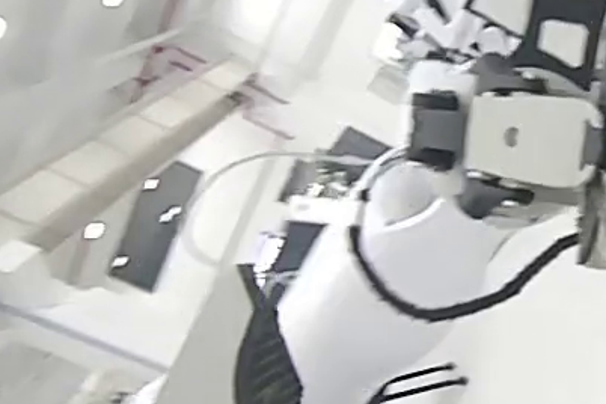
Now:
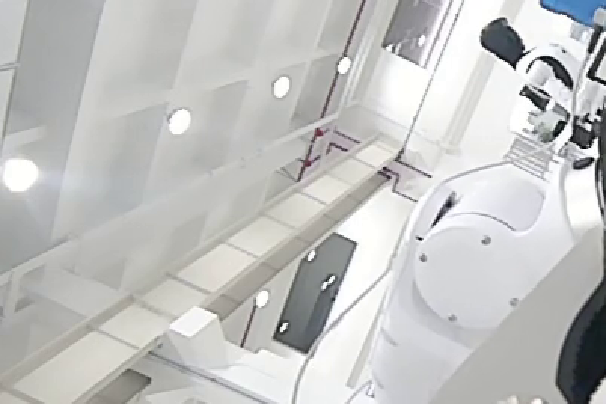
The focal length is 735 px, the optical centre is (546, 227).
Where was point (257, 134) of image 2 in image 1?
[84, 48]
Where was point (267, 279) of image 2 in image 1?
[99, 210]
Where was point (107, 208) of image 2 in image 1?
out of view
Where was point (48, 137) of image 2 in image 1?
out of view
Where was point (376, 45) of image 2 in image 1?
out of view
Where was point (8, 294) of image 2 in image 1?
out of view
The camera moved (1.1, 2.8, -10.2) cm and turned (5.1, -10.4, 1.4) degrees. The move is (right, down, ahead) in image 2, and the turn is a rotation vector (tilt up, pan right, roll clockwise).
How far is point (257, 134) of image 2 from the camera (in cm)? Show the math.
In image 1: (84, 48)
Lens distortion: too large to triangulate
Estimated depth ≈ 547.6 cm
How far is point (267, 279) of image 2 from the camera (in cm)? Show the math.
In image 1: (99, 210)
Lens distortion: small
Corrected for the turn = (99, 210) rotated by (-5.1, 10.4, -1.4) degrees = (265, 283)
Disparity in y = 283 - 279 = 4 px, too small to triangulate
Estimated depth ≈ 537.6 cm
